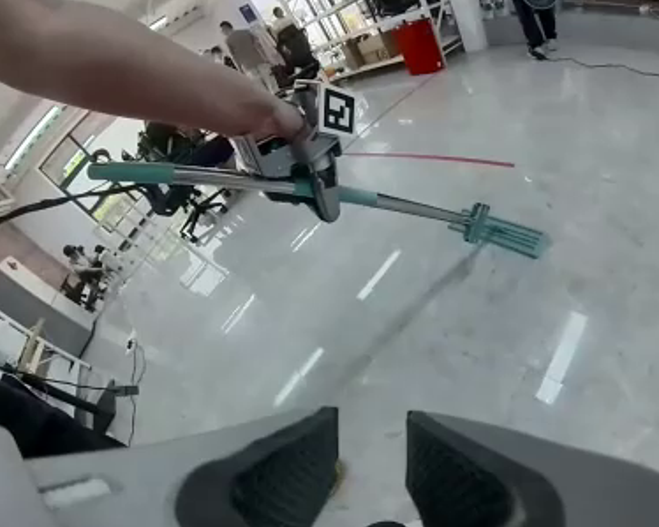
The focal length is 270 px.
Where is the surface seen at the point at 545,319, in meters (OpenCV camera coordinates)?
(0.558, 0.140, 0.547)

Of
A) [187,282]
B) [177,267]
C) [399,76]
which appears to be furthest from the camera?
[399,76]

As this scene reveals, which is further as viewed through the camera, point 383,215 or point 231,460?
point 383,215

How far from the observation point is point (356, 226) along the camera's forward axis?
3.892 ft

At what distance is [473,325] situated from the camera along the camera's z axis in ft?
2.14

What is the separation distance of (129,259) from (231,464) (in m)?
3.94

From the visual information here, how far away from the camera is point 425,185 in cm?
111.4

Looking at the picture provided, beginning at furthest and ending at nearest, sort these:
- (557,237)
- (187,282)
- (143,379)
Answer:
(187,282)
(143,379)
(557,237)

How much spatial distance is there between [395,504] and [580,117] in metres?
1.74

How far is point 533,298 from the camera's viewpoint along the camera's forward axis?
1.960 feet

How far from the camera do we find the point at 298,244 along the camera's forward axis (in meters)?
1.34

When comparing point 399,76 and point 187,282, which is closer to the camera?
point 187,282

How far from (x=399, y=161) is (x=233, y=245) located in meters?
1.14

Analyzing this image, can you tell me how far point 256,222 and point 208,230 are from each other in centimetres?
67.6

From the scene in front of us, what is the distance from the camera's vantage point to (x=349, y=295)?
964 mm

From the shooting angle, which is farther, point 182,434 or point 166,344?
point 166,344

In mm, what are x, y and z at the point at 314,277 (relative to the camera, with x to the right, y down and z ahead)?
(-64, 59, 1127)

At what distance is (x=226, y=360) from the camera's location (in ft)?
3.64

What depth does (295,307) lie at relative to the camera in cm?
108.0

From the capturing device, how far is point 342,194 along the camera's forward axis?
430 mm

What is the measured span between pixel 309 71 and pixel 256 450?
3.67m

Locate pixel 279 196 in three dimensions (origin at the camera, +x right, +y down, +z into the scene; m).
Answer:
(-0.076, -0.100, 0.398)

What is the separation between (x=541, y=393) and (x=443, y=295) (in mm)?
394
